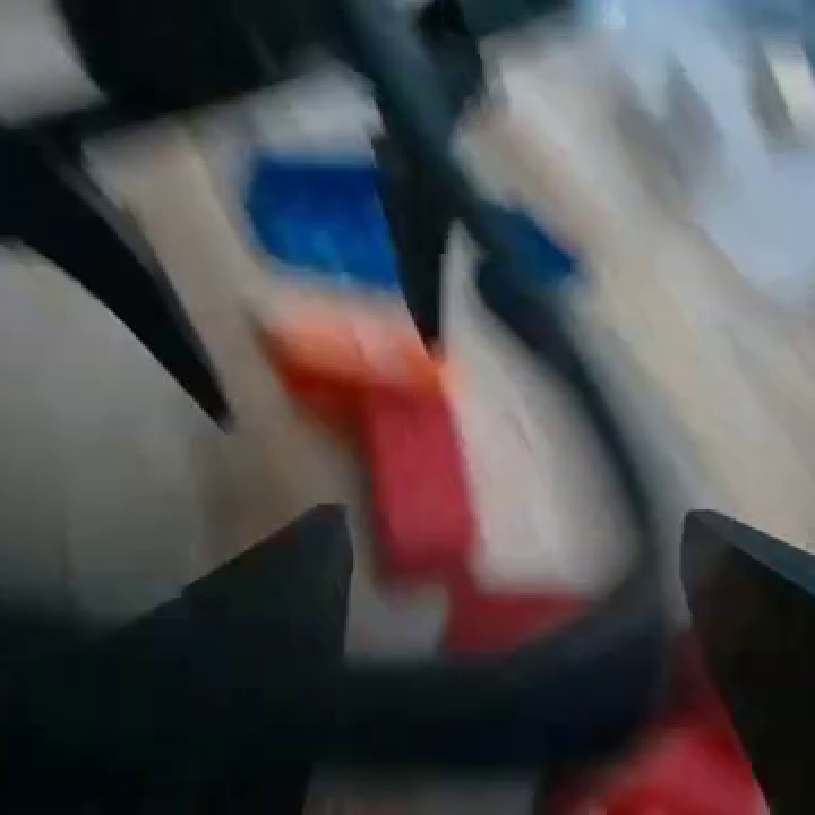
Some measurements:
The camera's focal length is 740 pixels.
**Question:** The red block at (426, 530) sideways from the fingers: how far? [cm] No need to be exact. Return JSON. Positive means right.
**Answer:** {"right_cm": -2}

**Question:** Forward distance along the gripper's axis, fingertips to the red block at (426, 530)? [cm] No need to be exact. Return JSON.
**Answer:** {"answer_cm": 11}

